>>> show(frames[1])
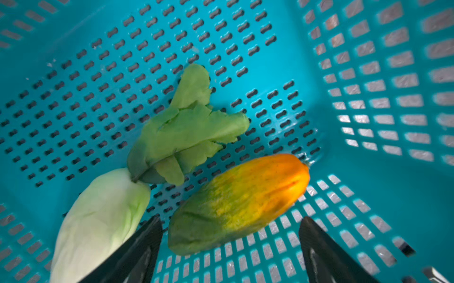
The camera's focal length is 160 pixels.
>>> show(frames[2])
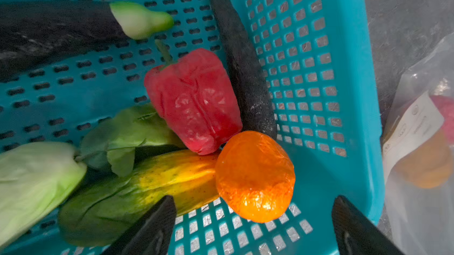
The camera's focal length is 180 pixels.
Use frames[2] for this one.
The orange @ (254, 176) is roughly 56 millimetres across.
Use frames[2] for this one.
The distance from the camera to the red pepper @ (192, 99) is 119 millimetres.
